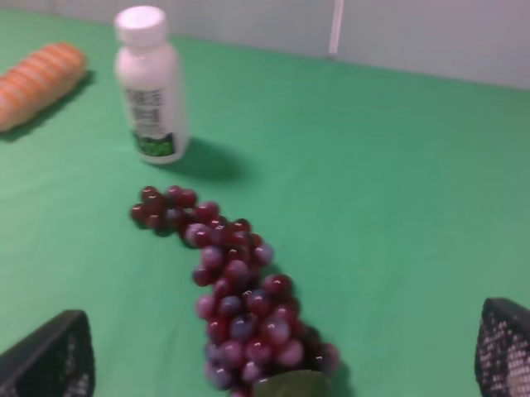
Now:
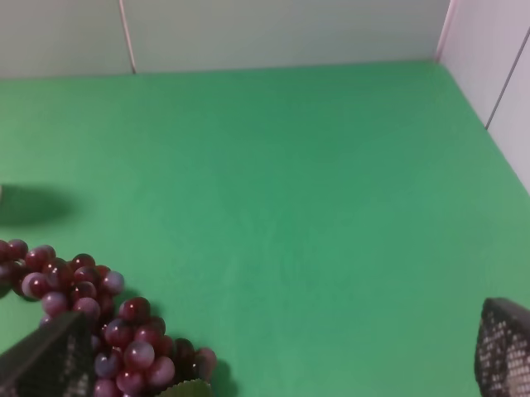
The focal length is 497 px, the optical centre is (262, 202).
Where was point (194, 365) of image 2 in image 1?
[319, 357]
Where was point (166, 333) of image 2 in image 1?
[300, 317]
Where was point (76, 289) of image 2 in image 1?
[232, 250]
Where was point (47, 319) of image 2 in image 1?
[202, 269]
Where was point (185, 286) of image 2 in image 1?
[326, 278]
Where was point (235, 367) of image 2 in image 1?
[356, 373]
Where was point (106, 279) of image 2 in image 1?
[259, 249]
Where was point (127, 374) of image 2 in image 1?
[258, 343]
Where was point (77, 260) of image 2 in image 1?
[238, 224]
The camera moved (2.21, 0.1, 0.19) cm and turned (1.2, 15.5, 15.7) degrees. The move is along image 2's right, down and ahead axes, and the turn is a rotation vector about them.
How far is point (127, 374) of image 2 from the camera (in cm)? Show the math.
In image 1: (258, 343)
Lens distortion: small
Corrected for the turn = (258, 343) rotated by (-1.2, -15.5, -15.7) degrees = (163, 373)
Disparity in x = 163 - 127 = 36 px
Pixels from centre = 163 - 262 = -99 px
Depth = (focal length · move right - pixels from centre · move ahead) / disparity = (497 · 2.21 - (-99) · 0.19) / 36 = (1098.37 - (-18.81)) / 36 = 1117.18 / 36 = 31.0 cm
